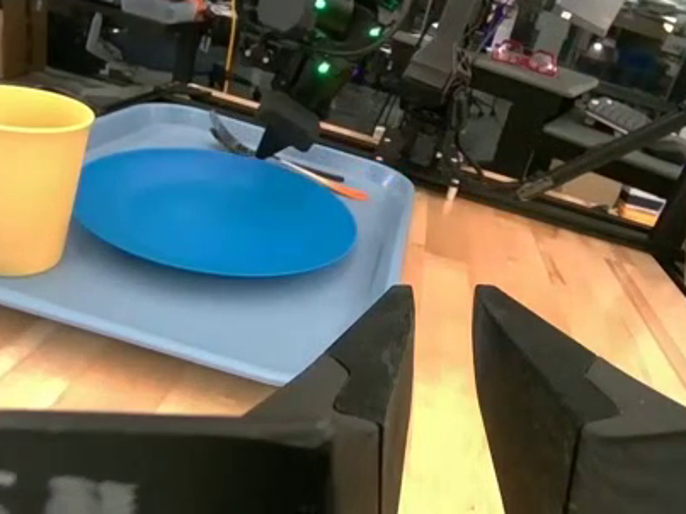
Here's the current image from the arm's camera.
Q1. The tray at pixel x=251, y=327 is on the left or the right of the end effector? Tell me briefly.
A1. Hmm, left.

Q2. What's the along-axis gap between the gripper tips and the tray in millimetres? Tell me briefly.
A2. 241 mm from the fingertips.

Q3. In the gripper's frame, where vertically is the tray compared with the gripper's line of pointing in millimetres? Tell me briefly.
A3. 153 mm down relative to the gripper axis.

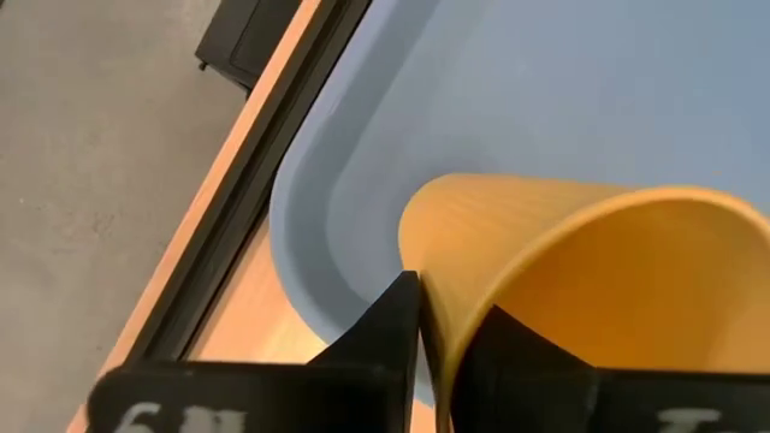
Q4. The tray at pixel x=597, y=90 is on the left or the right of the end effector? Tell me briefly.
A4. Hmm, right.

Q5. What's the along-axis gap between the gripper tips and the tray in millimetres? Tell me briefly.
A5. 96 mm from the fingertips.

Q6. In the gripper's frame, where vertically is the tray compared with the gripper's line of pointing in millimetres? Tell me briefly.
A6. 51 mm up relative to the gripper axis.

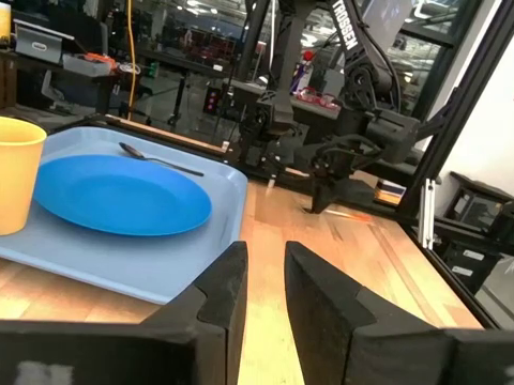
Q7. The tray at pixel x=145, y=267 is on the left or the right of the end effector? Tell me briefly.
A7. Hmm, left.

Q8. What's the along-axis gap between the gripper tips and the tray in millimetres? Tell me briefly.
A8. 241 mm from the fingertips.

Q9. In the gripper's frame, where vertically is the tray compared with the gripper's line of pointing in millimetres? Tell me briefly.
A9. 153 mm down relative to the gripper axis.

